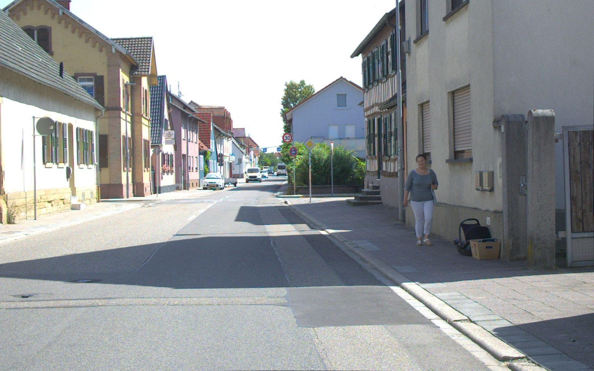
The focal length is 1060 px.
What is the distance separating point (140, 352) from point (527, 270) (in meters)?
7.02

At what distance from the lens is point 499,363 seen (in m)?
8.26

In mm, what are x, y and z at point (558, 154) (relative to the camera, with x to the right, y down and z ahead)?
(3434, -356, 13801)

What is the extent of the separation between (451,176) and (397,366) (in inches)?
498

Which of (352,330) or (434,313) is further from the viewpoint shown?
(434,313)

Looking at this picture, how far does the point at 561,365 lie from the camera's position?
7.87 meters

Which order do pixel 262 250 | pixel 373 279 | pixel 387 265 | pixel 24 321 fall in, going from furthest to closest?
pixel 262 250
pixel 387 265
pixel 373 279
pixel 24 321

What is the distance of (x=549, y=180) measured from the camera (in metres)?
13.8

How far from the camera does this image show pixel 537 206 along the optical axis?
586 inches

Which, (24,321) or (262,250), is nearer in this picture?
(24,321)

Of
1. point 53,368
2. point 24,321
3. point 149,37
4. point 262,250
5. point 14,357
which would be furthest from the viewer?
point 149,37

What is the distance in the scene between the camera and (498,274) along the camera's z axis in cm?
1410

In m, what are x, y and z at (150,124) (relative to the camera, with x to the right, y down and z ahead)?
(-8.98, -3.51, 65.77)

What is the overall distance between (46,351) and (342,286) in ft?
17.6

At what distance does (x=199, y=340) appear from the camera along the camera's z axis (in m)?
9.33

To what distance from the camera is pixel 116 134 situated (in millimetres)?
59202

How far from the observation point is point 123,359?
27.5 feet

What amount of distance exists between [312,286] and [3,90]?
60.6ft

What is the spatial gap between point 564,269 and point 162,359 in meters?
7.19

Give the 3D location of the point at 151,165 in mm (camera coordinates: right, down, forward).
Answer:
(-8898, -989, 65814)

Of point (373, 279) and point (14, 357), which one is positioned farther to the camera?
point (373, 279)

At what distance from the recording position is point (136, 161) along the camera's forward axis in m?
59.3

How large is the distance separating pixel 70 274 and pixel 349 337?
7141 mm
